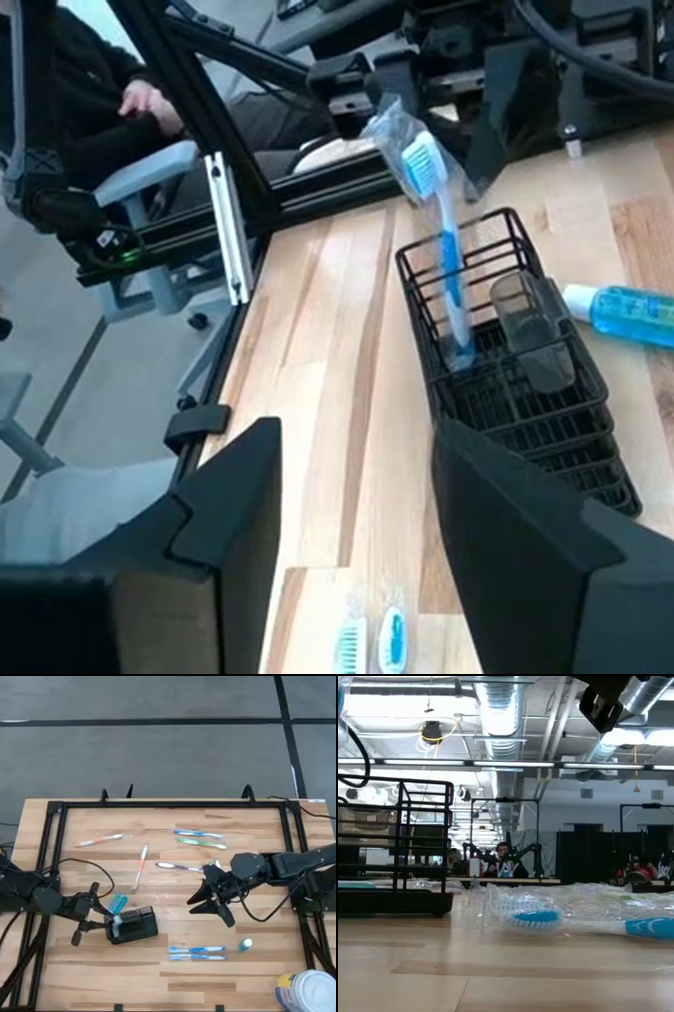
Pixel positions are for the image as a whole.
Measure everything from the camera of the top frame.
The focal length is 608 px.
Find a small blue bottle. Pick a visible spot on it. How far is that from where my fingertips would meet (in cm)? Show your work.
Where the fingertips would meet: pixel (360, 443), depth ~ 10.9 cm
Small blue bottle: pixel (650, 316), depth ~ 35.7 cm
Forward = object depth - fingertip depth = 35.7 - 10.9 = 24.8 cm
Right of the fingertips ~ 19.7 cm
Down from the fingertips ~ -3.2 cm
Distance = sqrt(forward**2 + right**2 + down**2) = sqrt(24.8**2 + 19.7**2 + (-3.2)**2) = 31.8 cm
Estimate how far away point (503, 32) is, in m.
0.32
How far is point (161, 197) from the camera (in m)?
0.76
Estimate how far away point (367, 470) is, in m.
0.40
